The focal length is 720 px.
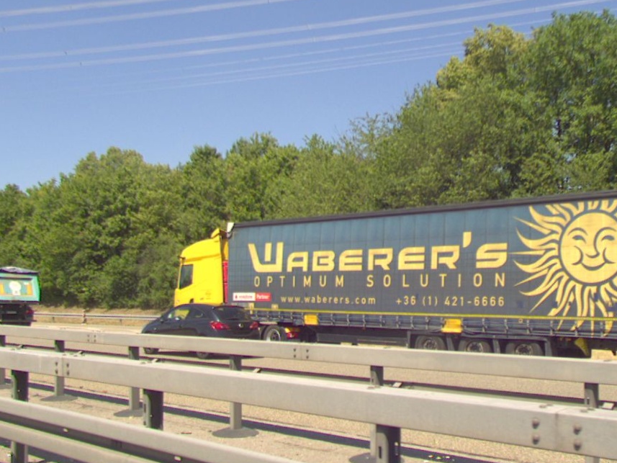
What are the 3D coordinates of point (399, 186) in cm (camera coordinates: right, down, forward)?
(531, -248, 4148)

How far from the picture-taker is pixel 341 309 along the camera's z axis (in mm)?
19848

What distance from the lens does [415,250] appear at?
18.3 m

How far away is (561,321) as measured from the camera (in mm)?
15476

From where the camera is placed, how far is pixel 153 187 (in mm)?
70101

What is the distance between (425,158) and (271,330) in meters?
26.3

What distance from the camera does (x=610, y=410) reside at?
10.2 metres

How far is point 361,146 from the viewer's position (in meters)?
57.4

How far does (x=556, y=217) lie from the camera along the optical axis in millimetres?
15742

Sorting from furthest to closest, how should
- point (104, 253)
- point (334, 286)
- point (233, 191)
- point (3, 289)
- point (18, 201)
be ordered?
point (18, 201)
point (104, 253)
point (233, 191)
point (3, 289)
point (334, 286)

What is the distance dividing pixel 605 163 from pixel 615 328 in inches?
1074

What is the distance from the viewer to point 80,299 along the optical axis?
6333 cm

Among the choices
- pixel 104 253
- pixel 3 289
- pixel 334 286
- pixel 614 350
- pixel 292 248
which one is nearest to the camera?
pixel 614 350

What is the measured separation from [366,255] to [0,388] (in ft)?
33.5

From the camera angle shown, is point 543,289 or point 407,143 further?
point 407,143

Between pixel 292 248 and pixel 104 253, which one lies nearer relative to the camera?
pixel 292 248

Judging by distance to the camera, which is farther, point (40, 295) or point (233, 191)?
point (233, 191)

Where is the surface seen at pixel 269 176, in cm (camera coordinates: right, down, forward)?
(-293, -410, 5653)

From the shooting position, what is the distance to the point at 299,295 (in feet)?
69.2

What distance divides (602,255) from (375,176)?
2955 centimetres

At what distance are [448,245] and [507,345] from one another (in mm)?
2791

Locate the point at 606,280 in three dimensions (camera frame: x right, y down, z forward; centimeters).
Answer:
(633, 100, 1481)

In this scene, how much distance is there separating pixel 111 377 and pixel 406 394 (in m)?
4.94
